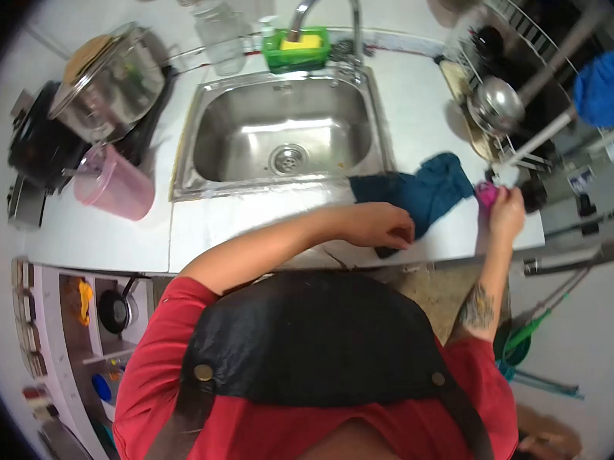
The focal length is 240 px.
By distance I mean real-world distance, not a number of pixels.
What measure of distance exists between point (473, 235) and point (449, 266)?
0.940m

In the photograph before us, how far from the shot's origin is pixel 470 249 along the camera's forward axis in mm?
377

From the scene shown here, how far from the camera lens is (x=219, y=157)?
60.8cm

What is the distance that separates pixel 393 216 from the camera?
29.7 cm

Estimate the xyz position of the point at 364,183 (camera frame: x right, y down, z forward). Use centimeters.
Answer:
(10.6, -8.7, 42.3)

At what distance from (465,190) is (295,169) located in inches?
18.29

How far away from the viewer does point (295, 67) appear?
1.591ft

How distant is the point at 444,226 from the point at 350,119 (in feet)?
1.227

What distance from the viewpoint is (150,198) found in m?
0.444

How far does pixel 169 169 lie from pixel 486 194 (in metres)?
0.664

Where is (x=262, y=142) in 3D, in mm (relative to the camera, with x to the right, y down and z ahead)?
(-142, -277, 706)

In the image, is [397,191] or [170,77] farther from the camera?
[170,77]

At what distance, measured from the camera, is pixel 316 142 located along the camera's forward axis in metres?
0.647

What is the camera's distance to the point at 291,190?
0.427 m

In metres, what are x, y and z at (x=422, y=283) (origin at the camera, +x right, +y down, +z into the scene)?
(0.648, 0.305, 1.202)

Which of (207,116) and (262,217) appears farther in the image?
(207,116)

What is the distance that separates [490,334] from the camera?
27.0 centimetres

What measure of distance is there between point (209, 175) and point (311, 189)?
1.009 ft

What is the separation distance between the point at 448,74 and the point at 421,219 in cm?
45.6

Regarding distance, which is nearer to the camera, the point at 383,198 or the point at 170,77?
the point at 383,198

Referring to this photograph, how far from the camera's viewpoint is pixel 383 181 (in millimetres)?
418
